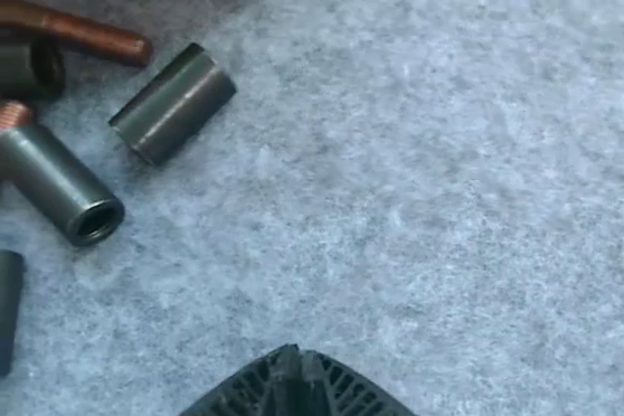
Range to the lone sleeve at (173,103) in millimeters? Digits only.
141
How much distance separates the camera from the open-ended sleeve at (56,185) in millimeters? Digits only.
138
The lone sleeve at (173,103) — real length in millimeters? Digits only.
34
